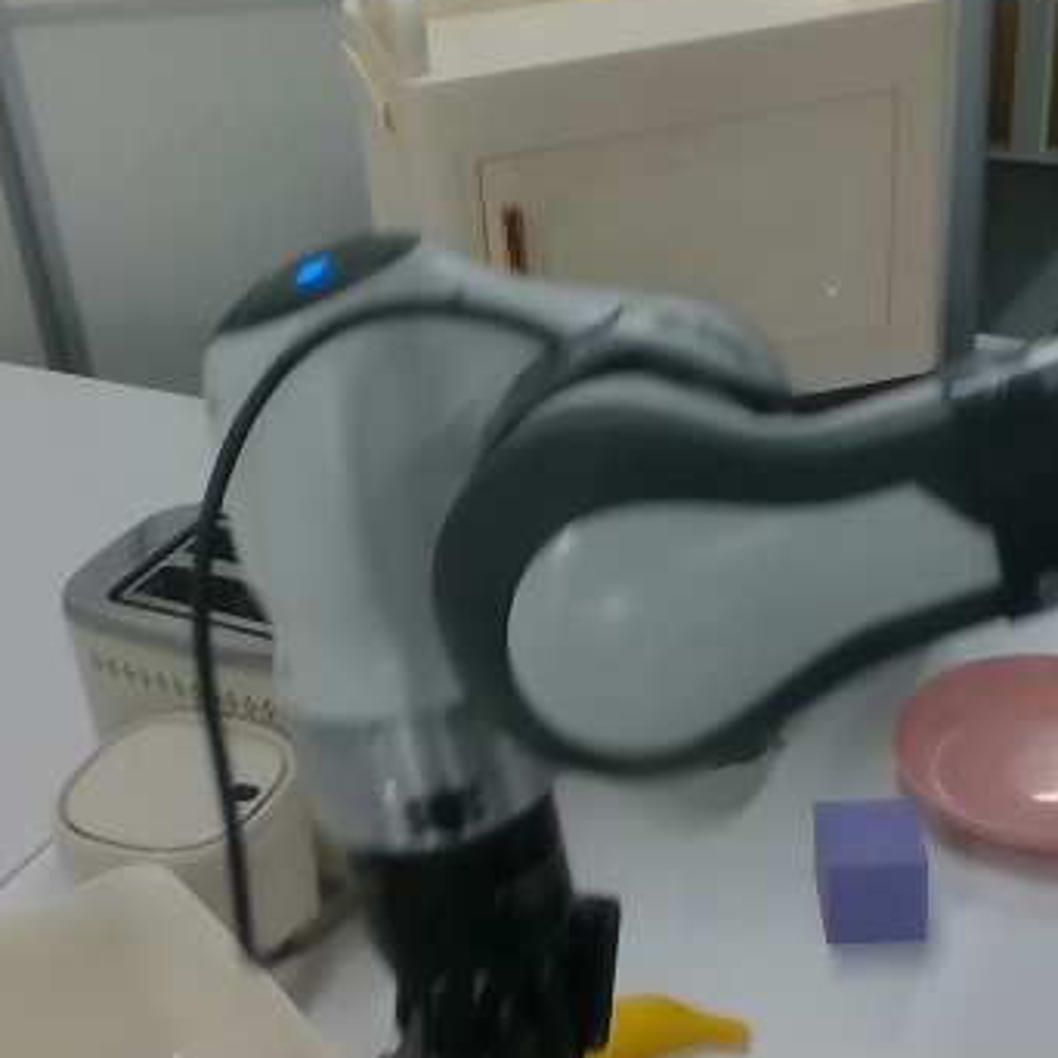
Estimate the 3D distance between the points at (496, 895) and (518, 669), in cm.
16.1
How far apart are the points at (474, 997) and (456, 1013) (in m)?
0.010
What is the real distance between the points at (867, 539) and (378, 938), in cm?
25.2
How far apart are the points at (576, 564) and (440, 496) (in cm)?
10.6
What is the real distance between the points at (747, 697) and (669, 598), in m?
0.037
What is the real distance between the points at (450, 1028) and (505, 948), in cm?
3.8
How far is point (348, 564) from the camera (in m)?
0.557
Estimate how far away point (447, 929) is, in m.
0.618
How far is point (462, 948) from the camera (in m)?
0.621
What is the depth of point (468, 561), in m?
0.484
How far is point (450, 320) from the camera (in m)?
0.549
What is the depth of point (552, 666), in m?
0.470
